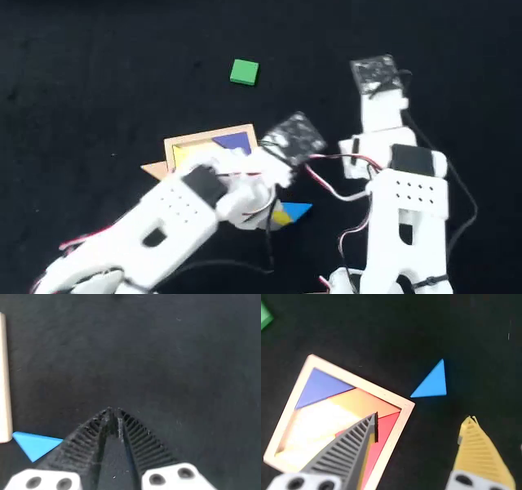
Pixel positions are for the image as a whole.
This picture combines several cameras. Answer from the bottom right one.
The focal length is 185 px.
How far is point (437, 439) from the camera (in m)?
0.182
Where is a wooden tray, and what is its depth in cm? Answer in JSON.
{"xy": [363, 384], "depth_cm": 18.7}
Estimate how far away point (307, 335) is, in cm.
20.2
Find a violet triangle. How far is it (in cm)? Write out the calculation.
Location: (318, 388)
Endpoints: (314, 368), (325, 398)
Size in the image = √((325 - 314)² + (398 - 368)²) = 32 px
Actual size ≈ 3.4 cm
Distance = focal length · actual size / size in the image = 185 · 3.4 / 32 = 19.7 cm
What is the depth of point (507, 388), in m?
0.175
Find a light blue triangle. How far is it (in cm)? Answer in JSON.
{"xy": [432, 382], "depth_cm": 18.4}
